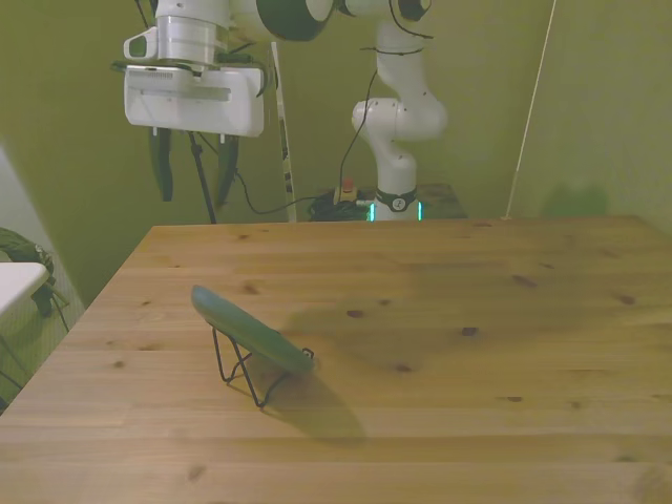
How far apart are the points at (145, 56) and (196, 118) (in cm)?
9.5
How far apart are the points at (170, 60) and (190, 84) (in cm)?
3.3
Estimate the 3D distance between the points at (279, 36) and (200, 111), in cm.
14.3
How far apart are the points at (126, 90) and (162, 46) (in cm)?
9.7
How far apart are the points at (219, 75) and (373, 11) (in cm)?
48.4
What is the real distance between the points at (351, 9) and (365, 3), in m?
0.05
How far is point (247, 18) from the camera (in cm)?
52.2
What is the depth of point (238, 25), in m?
0.54
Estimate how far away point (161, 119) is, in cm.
53.6
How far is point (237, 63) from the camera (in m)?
0.50
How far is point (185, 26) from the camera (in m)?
0.47
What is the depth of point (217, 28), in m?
0.49
